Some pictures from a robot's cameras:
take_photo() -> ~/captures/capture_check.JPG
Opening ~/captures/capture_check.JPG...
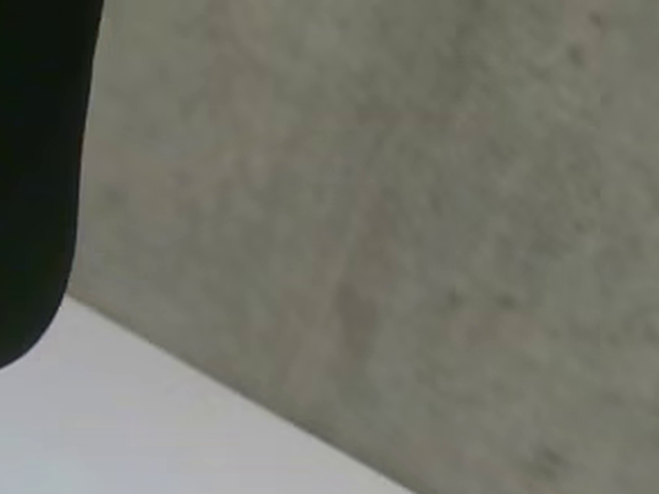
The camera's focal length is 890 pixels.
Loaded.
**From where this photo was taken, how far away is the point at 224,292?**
751 mm

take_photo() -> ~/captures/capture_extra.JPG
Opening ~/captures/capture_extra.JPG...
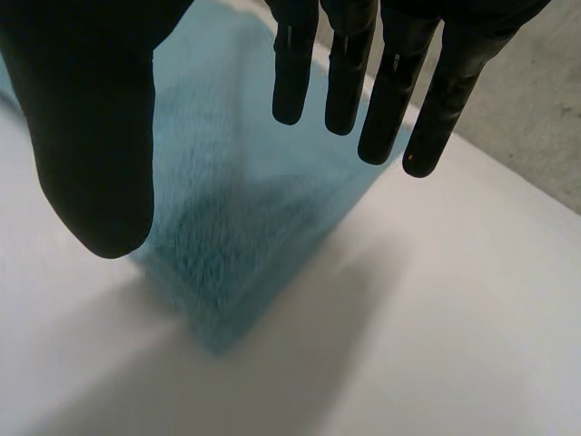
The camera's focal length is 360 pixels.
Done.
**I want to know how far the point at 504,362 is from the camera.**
221 mm

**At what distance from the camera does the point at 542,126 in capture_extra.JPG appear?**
528 mm

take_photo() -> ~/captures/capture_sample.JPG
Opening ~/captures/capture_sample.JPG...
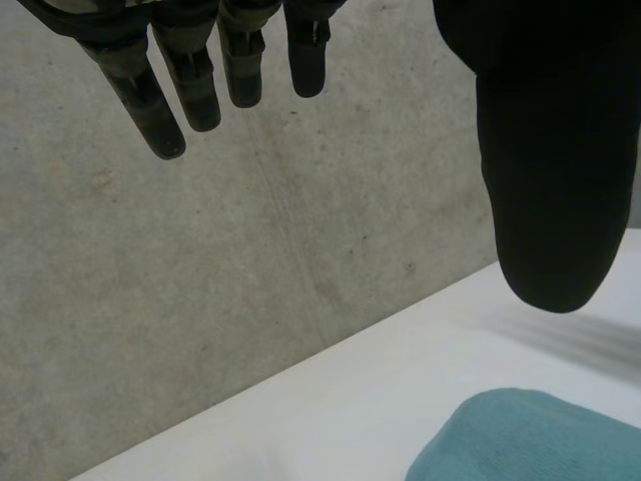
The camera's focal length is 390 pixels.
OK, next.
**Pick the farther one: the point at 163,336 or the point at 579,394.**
The point at 163,336

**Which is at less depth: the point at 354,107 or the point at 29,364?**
The point at 29,364

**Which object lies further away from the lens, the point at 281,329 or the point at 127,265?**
The point at 281,329

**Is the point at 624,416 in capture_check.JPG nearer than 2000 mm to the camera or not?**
Yes

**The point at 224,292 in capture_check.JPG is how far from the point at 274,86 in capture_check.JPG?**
173 mm

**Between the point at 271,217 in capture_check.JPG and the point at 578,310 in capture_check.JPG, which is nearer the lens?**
The point at 578,310 in capture_check.JPG

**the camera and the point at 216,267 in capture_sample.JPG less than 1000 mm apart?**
Yes

